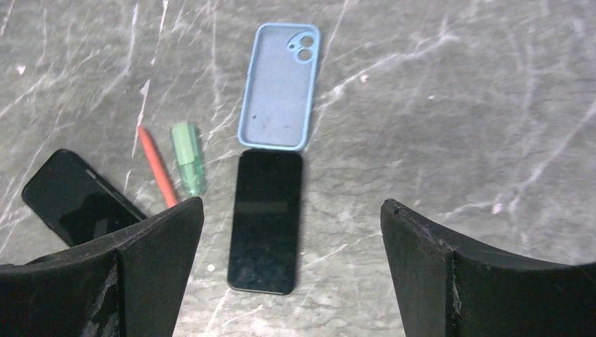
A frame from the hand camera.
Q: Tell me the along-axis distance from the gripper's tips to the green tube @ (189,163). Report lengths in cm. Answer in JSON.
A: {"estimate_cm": 13.5}
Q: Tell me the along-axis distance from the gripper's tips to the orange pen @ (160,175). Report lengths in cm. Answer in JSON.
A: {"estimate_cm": 12.7}
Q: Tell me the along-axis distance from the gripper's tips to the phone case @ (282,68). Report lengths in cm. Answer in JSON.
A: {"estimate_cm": 23.5}
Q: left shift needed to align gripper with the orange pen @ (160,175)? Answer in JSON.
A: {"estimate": true}
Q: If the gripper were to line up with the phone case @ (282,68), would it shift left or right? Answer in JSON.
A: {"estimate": "left"}
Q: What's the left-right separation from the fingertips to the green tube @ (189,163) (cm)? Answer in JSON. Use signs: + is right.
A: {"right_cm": -11.9}
